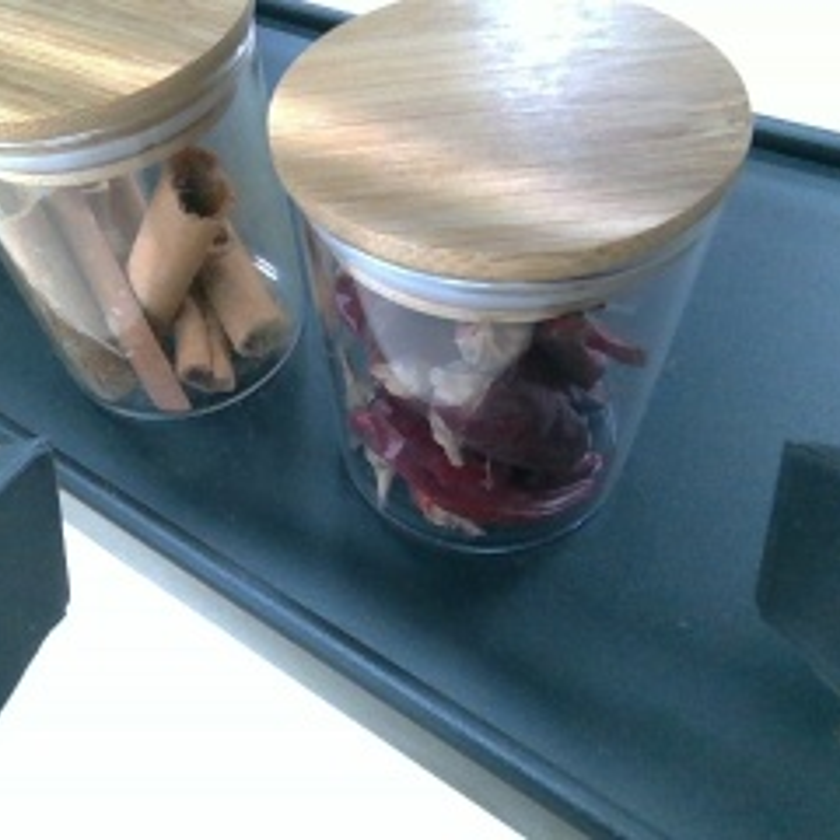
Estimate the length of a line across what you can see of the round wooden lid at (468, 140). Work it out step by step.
True size ≈ 6.4 cm
Opposite edges: (274, 140), (747, 140)
Apparent size = 747 − 274 = 473 px
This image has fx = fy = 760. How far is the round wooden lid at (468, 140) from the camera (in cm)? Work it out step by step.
Distance = focal length × true size ÷ apparent size = 760 × 6.4 ÷ 473 = 10.3 cm
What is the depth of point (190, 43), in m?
0.126
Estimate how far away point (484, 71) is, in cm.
11.3
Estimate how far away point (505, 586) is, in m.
0.157
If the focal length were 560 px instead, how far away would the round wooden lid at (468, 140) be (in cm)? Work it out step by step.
Distance = focal length × true size ÷ apparent size = 560 × 6.4 ÷ 473 = 7.6 cm
